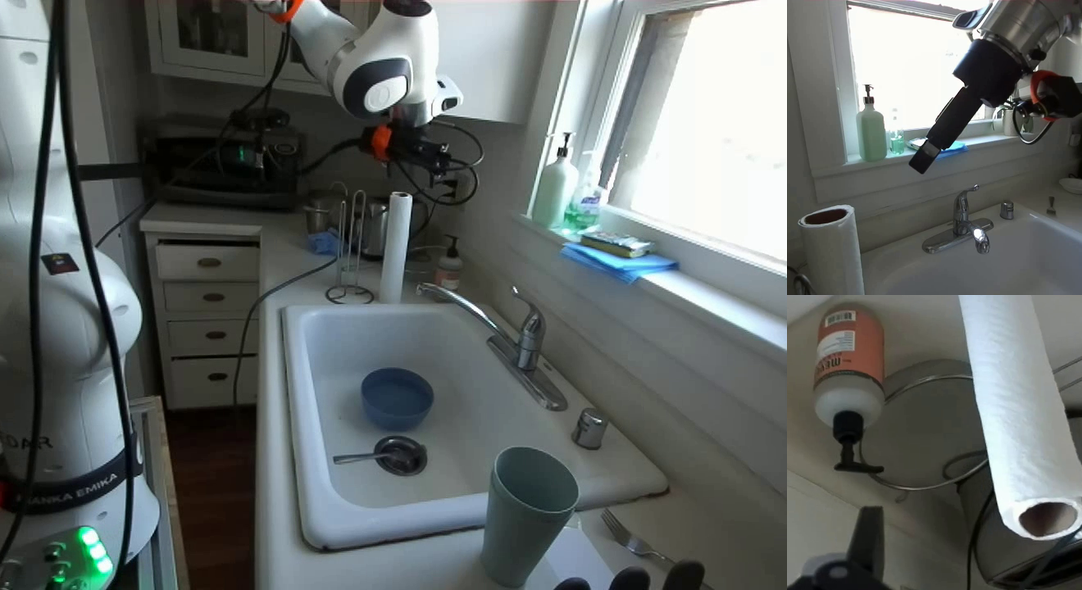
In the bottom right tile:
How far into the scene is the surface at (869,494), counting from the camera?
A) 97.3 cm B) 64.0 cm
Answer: B
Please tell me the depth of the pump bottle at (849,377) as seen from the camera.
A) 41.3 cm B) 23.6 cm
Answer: A
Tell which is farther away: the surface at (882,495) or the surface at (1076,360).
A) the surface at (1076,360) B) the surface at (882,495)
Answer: B
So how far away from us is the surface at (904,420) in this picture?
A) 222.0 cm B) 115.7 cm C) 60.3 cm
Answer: C
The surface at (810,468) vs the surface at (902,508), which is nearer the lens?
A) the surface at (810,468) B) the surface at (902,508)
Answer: A
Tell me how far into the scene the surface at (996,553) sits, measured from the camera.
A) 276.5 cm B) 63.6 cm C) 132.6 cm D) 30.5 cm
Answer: B
